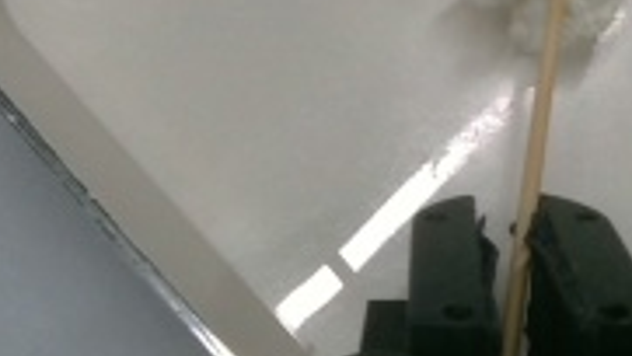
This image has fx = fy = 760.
Pixel (399, 242) lies at roughly 0.116 m from the camera.
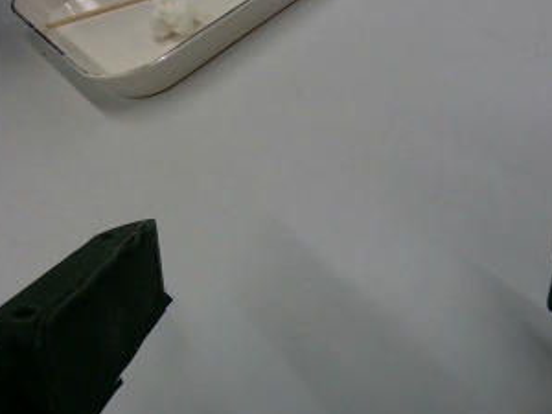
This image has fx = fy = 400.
Pixel (517, 326) lies at roughly 0.100 m from the camera.
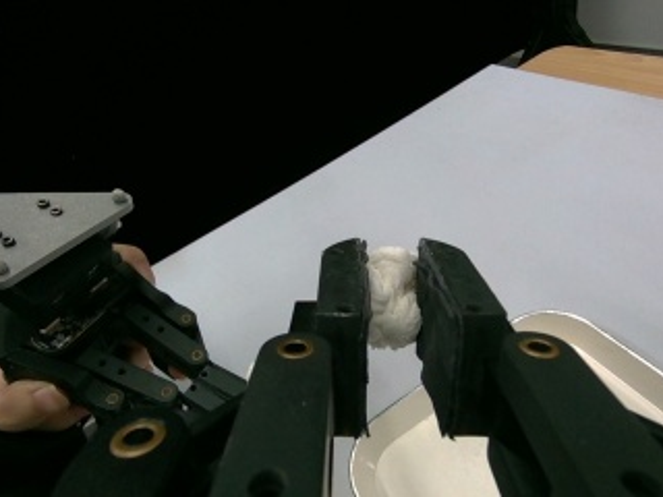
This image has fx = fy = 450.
Pixel (46, 257) lies at roughly 0.177 m from the camera.
